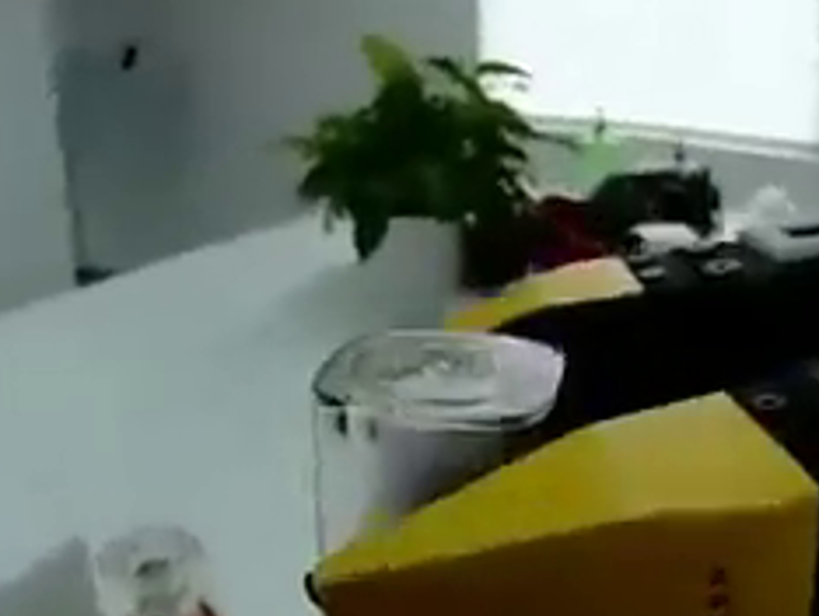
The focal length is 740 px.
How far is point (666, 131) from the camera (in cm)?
203.8
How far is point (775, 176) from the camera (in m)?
1.836
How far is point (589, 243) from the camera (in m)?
1.042
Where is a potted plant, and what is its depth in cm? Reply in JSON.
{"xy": [439, 145], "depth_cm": 99.7}
